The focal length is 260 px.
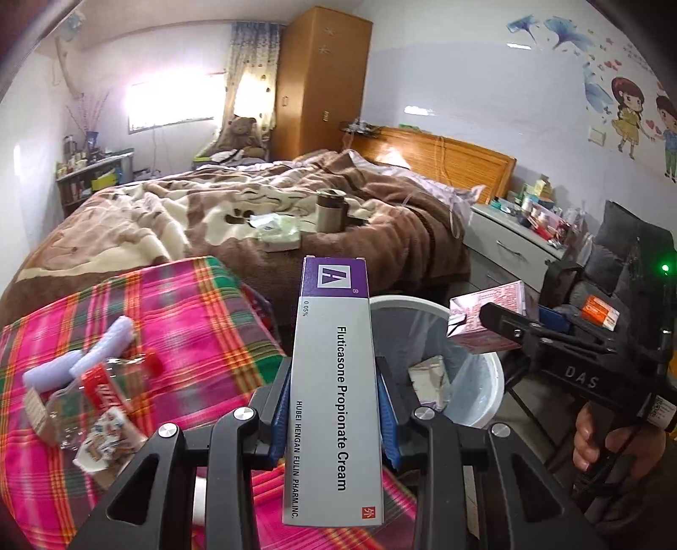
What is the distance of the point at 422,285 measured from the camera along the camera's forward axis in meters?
0.928

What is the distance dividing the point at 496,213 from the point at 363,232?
553 millimetres

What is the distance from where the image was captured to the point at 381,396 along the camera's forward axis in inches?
3.79

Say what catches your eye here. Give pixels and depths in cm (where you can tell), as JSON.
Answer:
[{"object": "clear crumpled bottle", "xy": [84, 397]}, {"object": "plaid-covered table", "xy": [203, 322], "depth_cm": 30.8}]

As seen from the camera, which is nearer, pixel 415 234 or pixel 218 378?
pixel 218 378

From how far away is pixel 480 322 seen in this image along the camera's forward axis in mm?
178

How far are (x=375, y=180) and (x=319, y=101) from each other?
1.132 metres

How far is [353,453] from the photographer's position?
0.264 ft

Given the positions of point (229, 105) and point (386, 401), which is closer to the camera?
point (386, 401)

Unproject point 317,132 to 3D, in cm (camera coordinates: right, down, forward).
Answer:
(-15.3, -132.5, 179.7)

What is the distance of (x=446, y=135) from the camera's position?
1288 millimetres

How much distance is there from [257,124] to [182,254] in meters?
2.238

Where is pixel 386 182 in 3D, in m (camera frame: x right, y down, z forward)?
(0.230, -0.525, 1.106)

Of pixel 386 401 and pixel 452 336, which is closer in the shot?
pixel 386 401

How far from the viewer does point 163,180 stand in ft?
3.644

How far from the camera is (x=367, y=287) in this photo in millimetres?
133

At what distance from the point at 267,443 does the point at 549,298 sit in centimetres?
86.2

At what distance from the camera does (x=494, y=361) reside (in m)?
0.299
